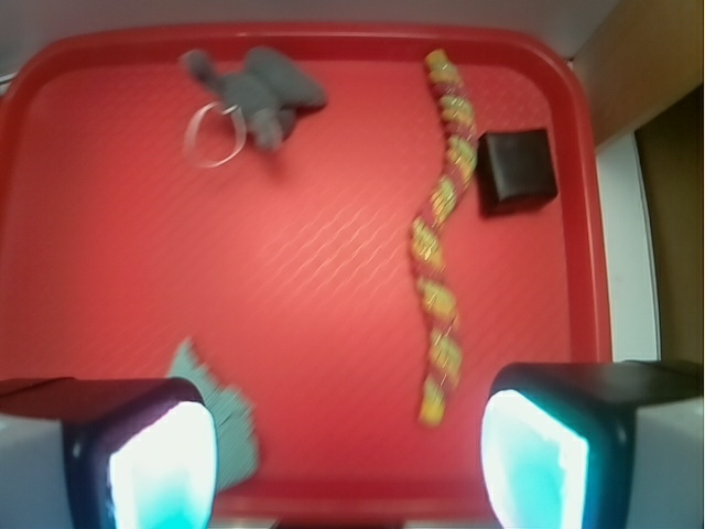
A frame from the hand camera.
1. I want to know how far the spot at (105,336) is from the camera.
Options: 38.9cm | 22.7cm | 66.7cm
22.7cm
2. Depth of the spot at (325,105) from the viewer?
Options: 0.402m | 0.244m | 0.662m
0.244m
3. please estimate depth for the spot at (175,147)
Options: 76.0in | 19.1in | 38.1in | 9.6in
9.6in
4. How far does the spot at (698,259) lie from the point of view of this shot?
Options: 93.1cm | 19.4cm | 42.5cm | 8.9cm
19.4cm
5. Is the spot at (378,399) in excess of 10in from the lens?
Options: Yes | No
No
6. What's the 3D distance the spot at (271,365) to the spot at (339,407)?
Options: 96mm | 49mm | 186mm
49mm
